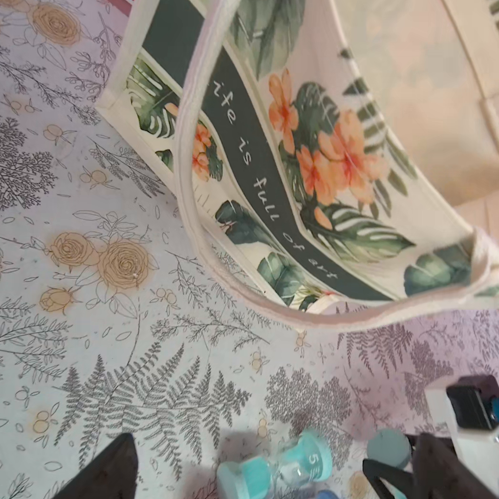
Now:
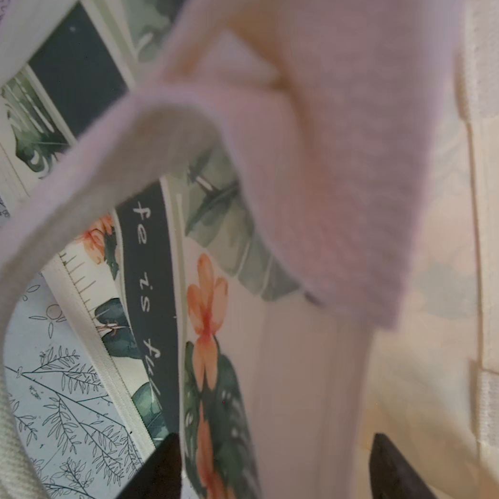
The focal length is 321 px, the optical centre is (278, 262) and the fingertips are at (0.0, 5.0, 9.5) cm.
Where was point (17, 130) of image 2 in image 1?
[138, 108]
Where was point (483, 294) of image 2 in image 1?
[465, 45]
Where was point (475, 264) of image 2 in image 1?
[452, 26]
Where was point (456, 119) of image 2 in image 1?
out of view
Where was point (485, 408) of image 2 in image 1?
[498, 127]
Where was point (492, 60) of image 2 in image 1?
out of view
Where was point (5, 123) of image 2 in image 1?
[130, 109]
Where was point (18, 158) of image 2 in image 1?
[142, 130]
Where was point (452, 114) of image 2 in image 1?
out of view
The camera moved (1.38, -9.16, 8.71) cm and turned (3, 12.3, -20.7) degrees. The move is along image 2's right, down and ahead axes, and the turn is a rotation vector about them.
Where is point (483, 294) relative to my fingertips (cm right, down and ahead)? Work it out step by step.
In image 1: (465, 45)
Lens distortion: small, but non-square pixels can throw off triangulation
Depth by eye ≈ 15.5 cm
Right of the camera = (x − centre x) × depth / focal length = (483 − 278) × 15.5 / 321 = 9.9 cm
Down from the camera = (y − centre y) × depth / focal length = (294 − 262) × 15.5 / 321 = 1.5 cm
Offset = (right, down, depth) − fingertips = (9.9, 1.5, 15.5) − (0.0, 5.0, 9.5) = (9.9, -3.5, 6.0) cm
Between the fingers? no
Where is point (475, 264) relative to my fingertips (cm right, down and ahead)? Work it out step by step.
In image 1: (452, 26)
Lens distortion: small, but non-square pixels can throw off triangulation
Depth by eye ≈ 15.3 cm
Right of the camera = (x − centre x) × depth / focal length = (475 − 278) × 15.3 / 321 = 9.4 cm
Down from the camera = (y − centre y) × depth / focal length = (264 − 262) × 15.3 / 321 = 0.1 cm
Offset = (right, down, depth) − fingertips = (9.4, 0.1, 15.3) − (0.0, 5.0, 9.5) = (9.4, -4.9, 5.8) cm
Between the fingers? no
